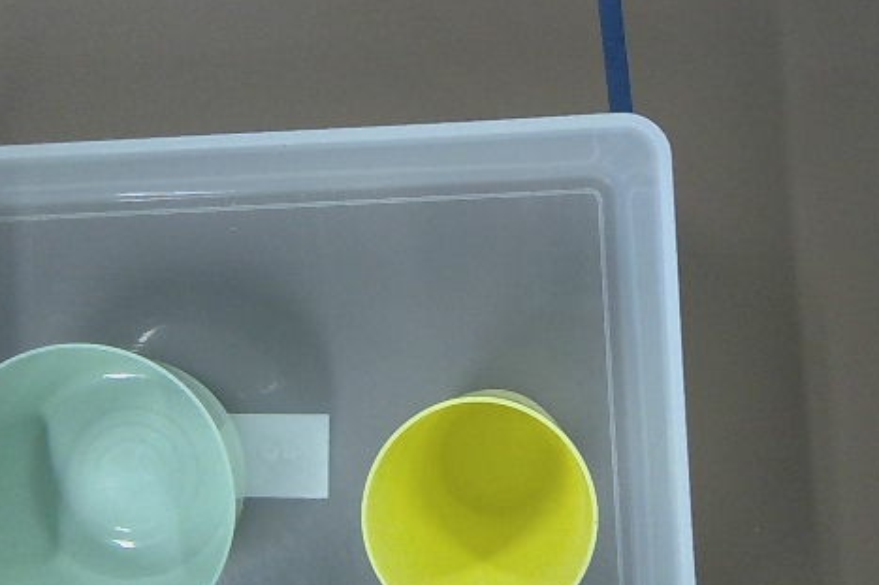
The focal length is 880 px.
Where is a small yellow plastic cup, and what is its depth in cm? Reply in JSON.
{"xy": [479, 510], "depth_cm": 35.3}
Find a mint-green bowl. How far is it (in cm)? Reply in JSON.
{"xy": [85, 463], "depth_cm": 36.1}
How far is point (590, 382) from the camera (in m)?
0.367
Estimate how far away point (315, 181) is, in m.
0.365
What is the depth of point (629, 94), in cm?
37.6
